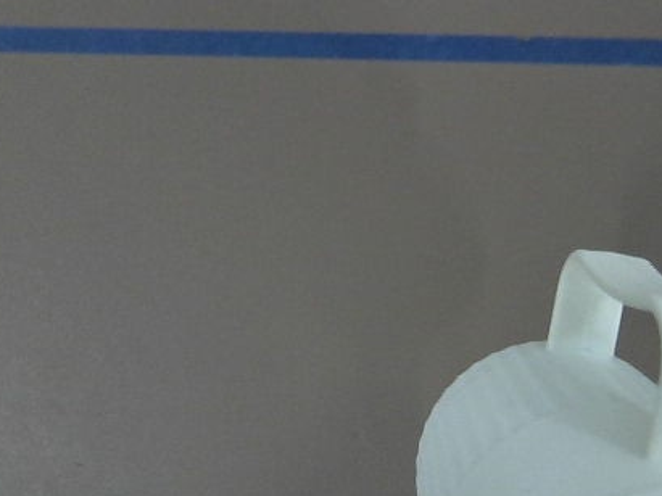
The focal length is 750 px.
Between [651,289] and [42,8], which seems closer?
[651,289]

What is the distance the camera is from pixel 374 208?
0.273 m

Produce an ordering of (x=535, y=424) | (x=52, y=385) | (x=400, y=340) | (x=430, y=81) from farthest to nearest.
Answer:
(x=52, y=385), (x=400, y=340), (x=430, y=81), (x=535, y=424)

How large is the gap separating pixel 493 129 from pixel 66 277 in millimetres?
173

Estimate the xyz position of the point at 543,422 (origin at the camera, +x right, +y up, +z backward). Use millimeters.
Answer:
(45, -37, -156)

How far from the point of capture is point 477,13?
0.822 feet

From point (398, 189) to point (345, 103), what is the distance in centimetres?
3.6

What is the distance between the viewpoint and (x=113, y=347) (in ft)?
0.998

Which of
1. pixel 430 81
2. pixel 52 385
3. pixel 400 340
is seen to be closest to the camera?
pixel 430 81

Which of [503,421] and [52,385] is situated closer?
[503,421]

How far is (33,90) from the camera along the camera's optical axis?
282 millimetres

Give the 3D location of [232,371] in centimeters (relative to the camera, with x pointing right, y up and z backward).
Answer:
(-3.8, -4.8, -29.9)

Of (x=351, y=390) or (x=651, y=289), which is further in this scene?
(x=351, y=390)

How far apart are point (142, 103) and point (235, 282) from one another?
0.074m

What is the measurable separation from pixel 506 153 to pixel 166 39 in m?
0.127

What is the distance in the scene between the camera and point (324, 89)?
0.265 meters

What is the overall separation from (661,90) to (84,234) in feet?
0.710

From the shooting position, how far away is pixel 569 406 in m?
0.159

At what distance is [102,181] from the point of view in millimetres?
287

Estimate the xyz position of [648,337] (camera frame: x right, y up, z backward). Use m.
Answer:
(0.116, -0.033, -0.268)

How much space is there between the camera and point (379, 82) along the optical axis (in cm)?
26.1

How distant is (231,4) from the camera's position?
0.862ft

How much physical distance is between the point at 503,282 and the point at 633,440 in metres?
0.130
